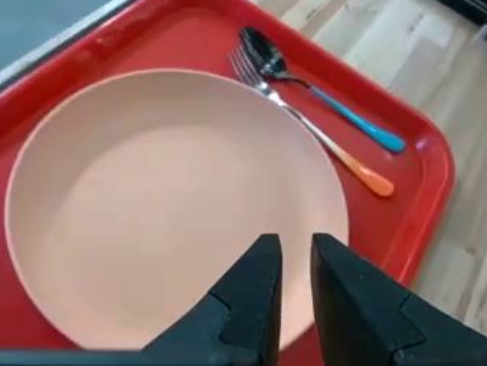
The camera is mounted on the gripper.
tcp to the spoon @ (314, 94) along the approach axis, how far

The remaining forward travel before the fingers are even with the spoon @ (314, 94) is 0.388 metres.

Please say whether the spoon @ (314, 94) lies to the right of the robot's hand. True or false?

True

